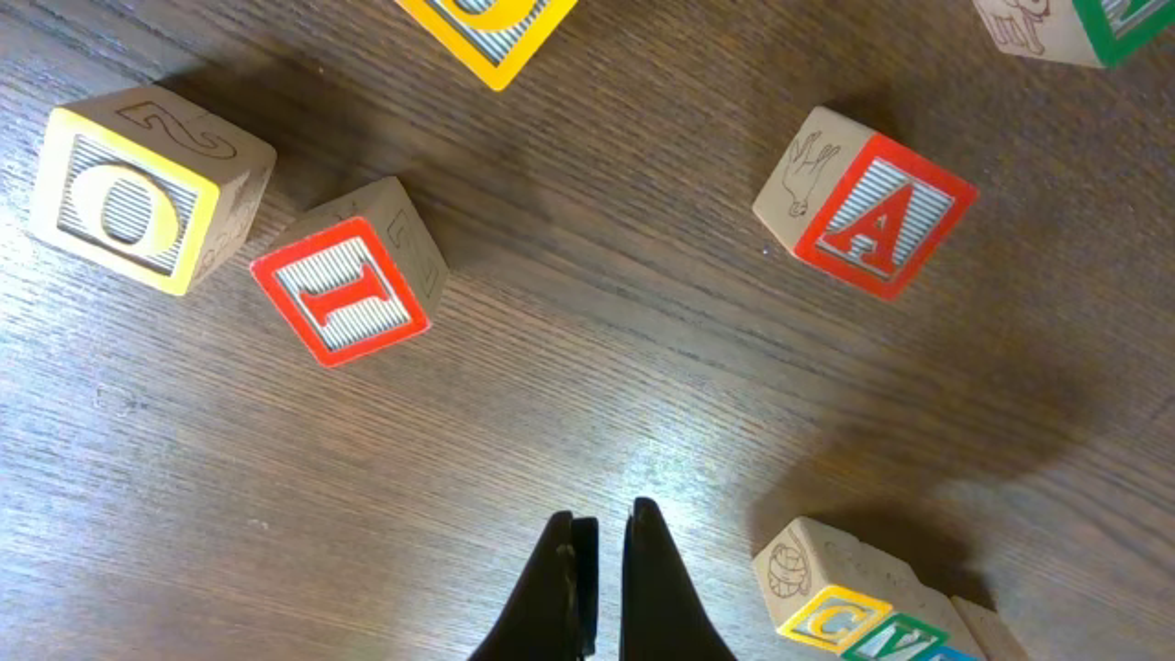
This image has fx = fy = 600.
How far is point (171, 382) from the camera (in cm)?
17.7
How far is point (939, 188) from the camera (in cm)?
12.5
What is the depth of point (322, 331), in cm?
13.6
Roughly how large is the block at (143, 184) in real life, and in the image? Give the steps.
Physical size ~ 4.1 cm
Edges: (110, 267), (180, 97)
Size in the image = sqrt((180 - 110)**2 + (267 - 97)**2) = 184 px
